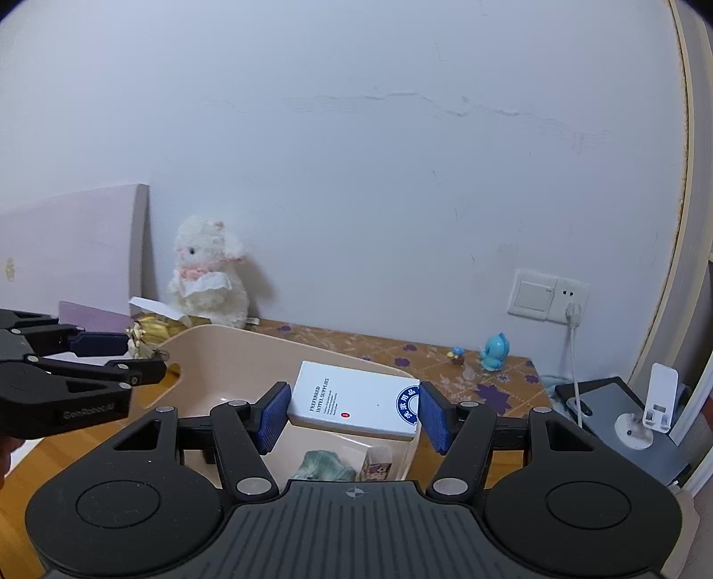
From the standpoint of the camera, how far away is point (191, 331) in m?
0.382

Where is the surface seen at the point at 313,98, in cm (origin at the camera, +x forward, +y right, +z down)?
(49.0, -7.2, -37.4)

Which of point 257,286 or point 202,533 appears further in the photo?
point 257,286

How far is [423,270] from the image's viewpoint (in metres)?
0.589

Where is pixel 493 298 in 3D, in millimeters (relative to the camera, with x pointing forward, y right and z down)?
(587, 257, -28)

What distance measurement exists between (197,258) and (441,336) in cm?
47.5

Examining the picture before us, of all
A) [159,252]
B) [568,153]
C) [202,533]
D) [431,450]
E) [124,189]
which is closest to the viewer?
[202,533]

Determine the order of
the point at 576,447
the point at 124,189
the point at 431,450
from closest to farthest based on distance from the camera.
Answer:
the point at 576,447 < the point at 431,450 < the point at 124,189

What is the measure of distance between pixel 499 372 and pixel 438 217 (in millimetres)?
297

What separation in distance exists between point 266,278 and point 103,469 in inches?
24.22

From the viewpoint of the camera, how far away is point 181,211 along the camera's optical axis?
2.011 feet

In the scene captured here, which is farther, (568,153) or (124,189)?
(124,189)

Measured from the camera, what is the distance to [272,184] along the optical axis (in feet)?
1.856

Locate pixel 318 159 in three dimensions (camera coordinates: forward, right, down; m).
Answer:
(0.537, -0.065, -0.268)

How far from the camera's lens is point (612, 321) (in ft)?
1.823

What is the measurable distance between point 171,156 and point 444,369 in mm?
685

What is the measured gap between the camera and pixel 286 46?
45.2 centimetres

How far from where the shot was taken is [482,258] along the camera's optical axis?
561 mm

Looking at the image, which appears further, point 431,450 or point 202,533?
point 431,450

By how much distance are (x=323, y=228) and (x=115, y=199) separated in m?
0.493

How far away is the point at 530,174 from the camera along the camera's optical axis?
19.09 inches

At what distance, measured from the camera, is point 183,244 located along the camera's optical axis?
52.6 cm

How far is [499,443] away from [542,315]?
0.589 metres
